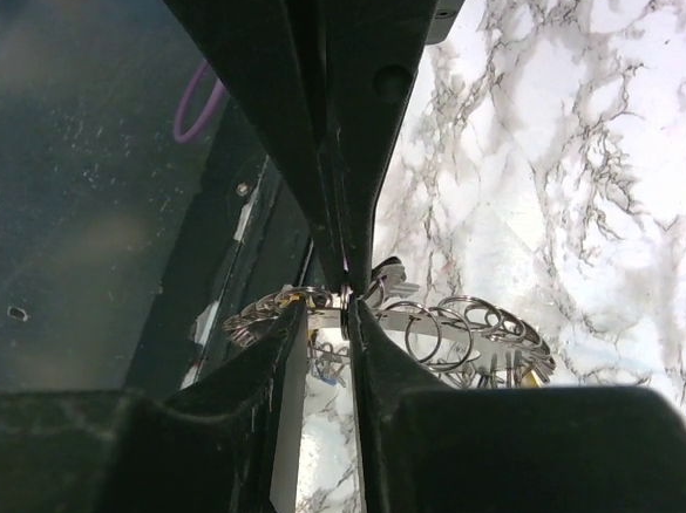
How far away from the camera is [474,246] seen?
380mm

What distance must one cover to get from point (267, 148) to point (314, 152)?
0.011 metres

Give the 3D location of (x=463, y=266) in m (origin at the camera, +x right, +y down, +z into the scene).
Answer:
(0.099, 0.008, 0.376)

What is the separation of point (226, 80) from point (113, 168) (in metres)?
0.441

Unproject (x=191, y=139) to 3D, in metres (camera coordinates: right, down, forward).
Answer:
(-0.153, -0.118, 0.463)

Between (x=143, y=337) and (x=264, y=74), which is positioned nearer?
(x=264, y=74)

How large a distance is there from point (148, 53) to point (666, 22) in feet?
1.724

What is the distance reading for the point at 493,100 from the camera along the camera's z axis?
16.47 inches

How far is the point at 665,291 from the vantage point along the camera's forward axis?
0.343 metres

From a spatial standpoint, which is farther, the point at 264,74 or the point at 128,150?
the point at 128,150

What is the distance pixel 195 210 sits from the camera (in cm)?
43.6

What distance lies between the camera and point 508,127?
1.338 feet

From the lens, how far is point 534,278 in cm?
36.4

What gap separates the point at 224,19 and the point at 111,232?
42.3cm

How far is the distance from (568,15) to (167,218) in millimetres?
431

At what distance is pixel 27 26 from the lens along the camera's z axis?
1.843 ft

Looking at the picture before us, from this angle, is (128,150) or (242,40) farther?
(128,150)

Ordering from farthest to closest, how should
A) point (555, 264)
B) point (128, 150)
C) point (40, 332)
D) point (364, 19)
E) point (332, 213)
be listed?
point (128, 150) > point (40, 332) > point (555, 264) > point (332, 213) > point (364, 19)

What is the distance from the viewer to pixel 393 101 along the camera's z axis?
0.309ft

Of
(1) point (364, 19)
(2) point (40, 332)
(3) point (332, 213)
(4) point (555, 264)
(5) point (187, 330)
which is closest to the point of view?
(1) point (364, 19)

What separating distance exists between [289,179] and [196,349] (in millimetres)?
318

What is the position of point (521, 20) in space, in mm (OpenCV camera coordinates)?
(174, -230, 440)

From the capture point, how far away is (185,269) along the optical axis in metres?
0.419
